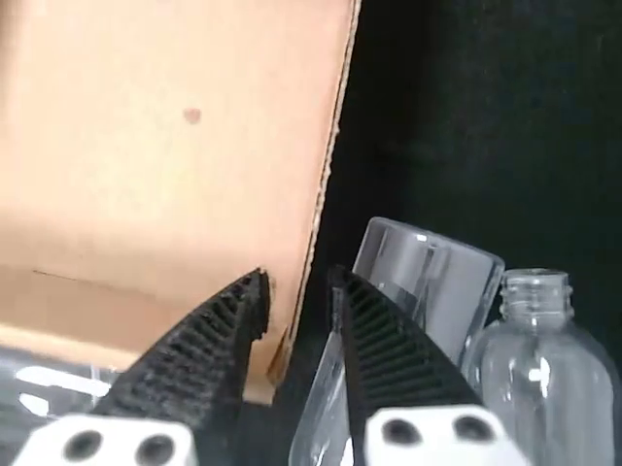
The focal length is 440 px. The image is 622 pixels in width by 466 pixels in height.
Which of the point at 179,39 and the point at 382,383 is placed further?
the point at 179,39

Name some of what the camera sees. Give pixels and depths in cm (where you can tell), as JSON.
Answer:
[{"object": "cardboard box", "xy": [176, 146], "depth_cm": 16.3}, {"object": "open-necked bottle", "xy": [534, 354]}]

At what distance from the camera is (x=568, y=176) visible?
0.498ft

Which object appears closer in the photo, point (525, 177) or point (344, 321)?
point (344, 321)

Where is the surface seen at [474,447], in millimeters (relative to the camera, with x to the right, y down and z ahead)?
(29, 37, 75)

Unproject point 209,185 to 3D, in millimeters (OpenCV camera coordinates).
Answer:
(-35, -15, 162)

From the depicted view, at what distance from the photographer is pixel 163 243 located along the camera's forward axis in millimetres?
164

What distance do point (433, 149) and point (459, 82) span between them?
2.5cm

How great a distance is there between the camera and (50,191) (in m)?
0.17

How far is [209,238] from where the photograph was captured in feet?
0.53

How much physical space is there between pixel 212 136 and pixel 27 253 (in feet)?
0.28

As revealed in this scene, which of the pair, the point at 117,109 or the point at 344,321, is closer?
the point at 344,321

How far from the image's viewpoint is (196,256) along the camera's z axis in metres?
0.16

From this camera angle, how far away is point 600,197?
0.15 metres

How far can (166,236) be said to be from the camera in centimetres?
16.4

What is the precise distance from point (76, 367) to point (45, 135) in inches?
3.49

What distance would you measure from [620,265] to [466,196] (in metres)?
0.06

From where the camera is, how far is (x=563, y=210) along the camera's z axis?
152 mm
